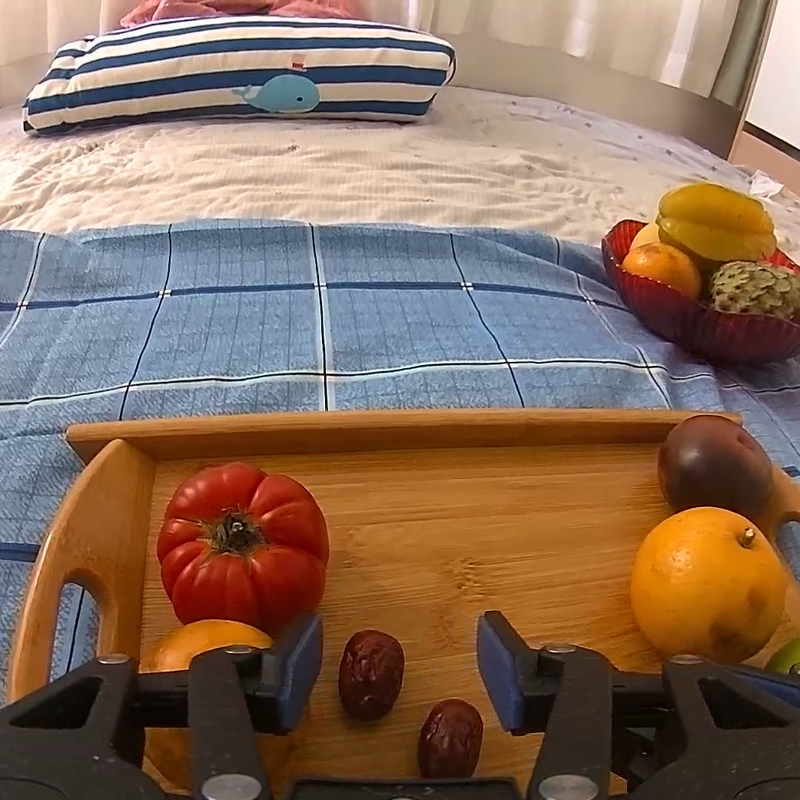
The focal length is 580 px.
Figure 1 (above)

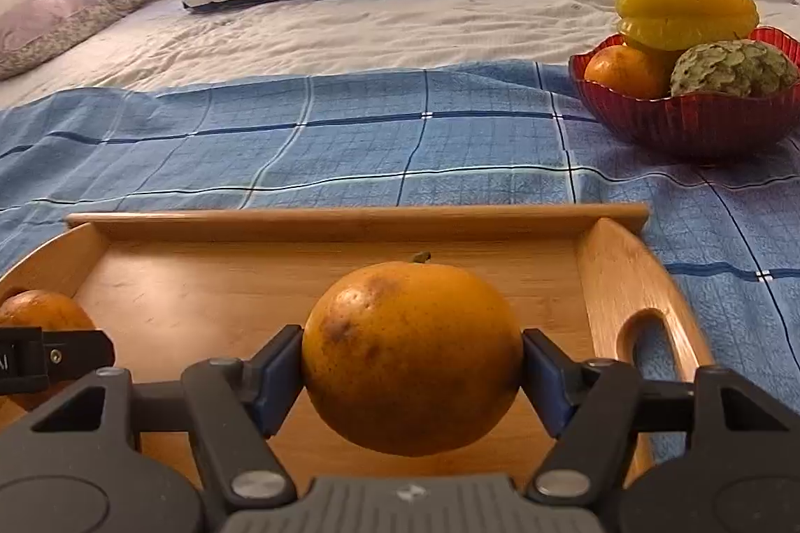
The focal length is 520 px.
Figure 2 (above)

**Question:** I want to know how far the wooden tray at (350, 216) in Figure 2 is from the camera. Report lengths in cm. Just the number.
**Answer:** 28.5

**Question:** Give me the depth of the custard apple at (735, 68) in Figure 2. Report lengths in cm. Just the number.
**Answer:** 28.9

